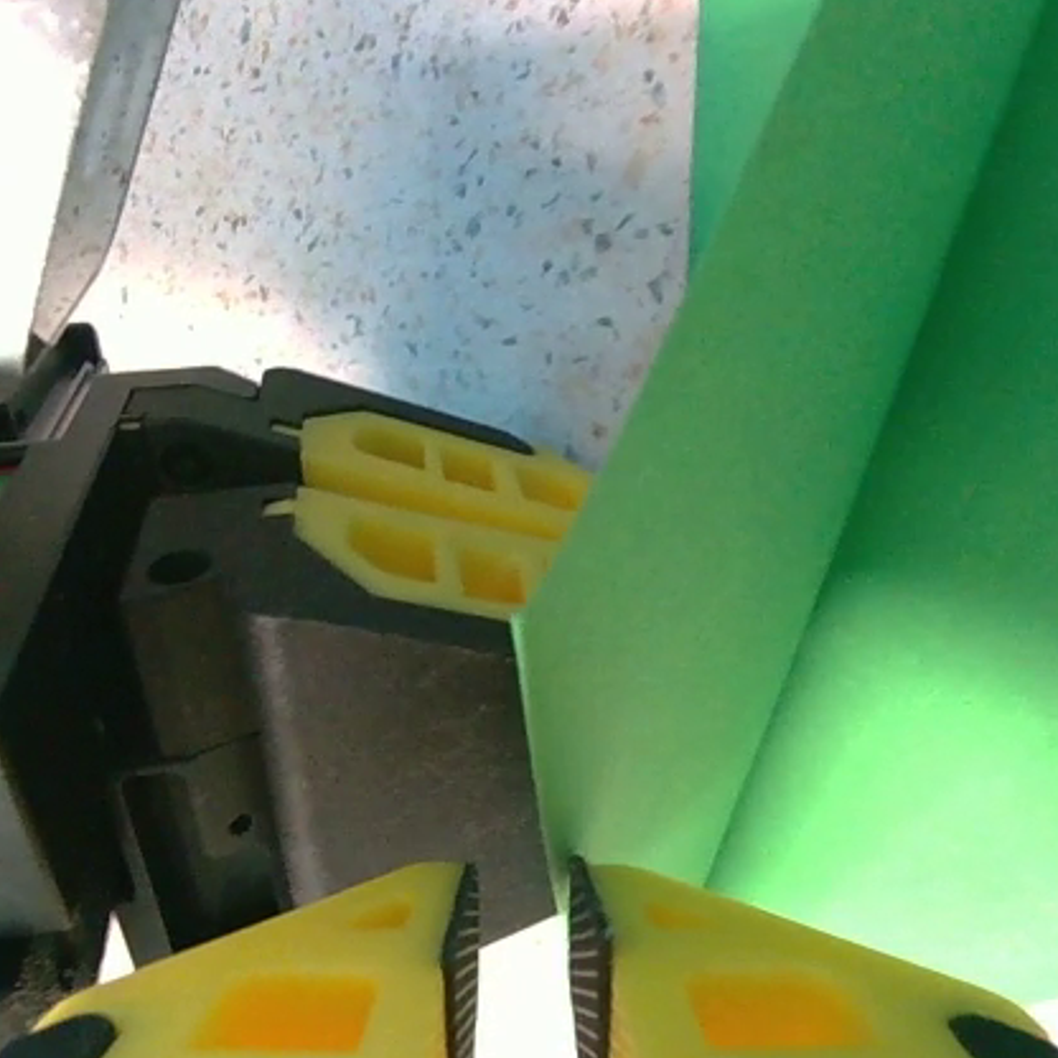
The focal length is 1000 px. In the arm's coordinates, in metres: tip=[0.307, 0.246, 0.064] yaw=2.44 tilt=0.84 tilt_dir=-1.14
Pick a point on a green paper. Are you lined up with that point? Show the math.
Green paper: at (1033, 779)
Spot straight below the gripper: (825, 759)
Error right in the image ≈ 0.027 m
Error up in the image ≈ 0.004 m
Image right, in the arm's axes = (cos(yaw), sin(yaw)) = (cos(2.44), sin(2.44)) = (-0.764, 0.645)
Image up, in the arm's axes = (-sin(yaw), cos(yaw)) = (-0.645, -0.764)
Move = error right × image right + error up × image up = 0.027 × (-0.764, 0.645) + 0.004 × (-0.645, -0.764) = (-0.023, 0.014) m
Target = tip + move = (0.307, 0.246) + (-0.023, 0.014) = (0.284, 0.260) m
Length of the move = √((-0.023)² + 0.014²) = 0.027 m
Lined up (within 0.02 m)? 0.027 ≥ 0.02, so no
